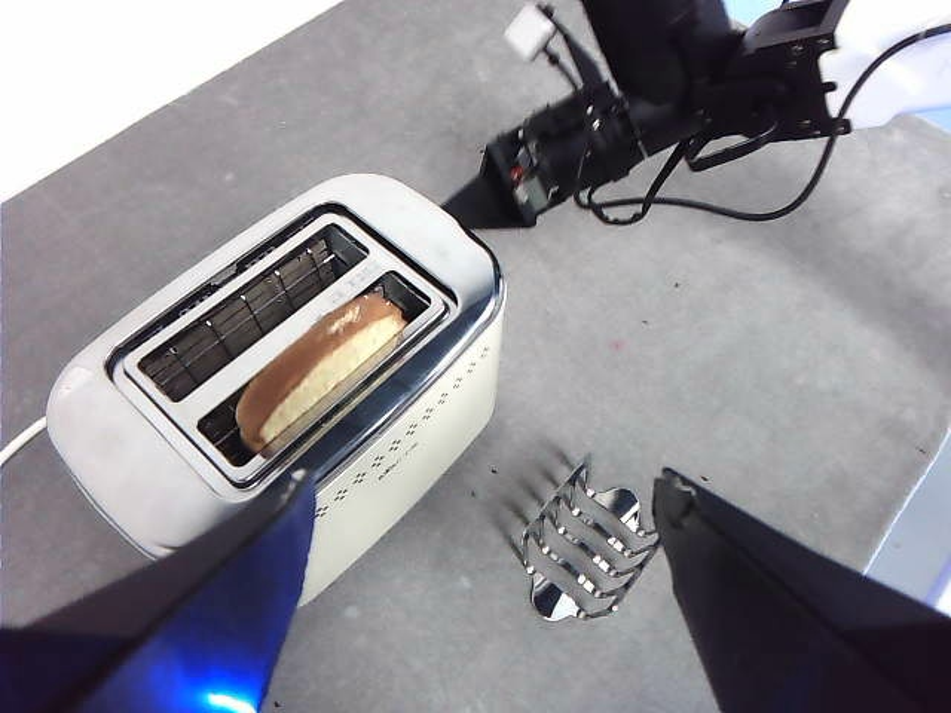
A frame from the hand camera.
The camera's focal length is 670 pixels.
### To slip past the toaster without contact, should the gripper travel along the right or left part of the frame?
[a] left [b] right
[b] right

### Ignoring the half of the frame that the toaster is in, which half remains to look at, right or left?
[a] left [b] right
[b] right

